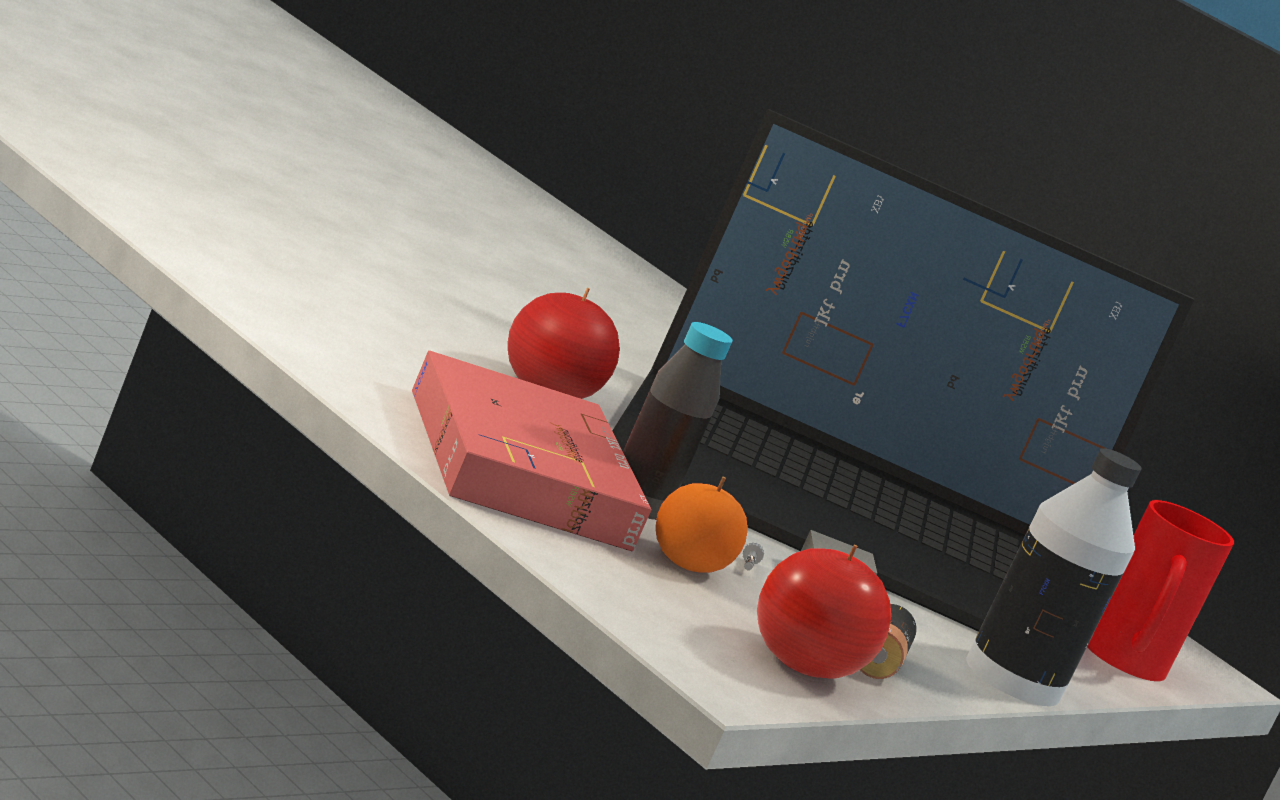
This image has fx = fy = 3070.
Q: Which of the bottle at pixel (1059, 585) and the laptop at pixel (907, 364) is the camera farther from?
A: laptop
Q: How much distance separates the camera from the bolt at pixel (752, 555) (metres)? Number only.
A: 2.07
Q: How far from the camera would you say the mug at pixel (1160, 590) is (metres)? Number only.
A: 2.17
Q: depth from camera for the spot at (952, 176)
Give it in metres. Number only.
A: 2.72
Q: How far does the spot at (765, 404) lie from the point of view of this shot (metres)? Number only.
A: 2.37
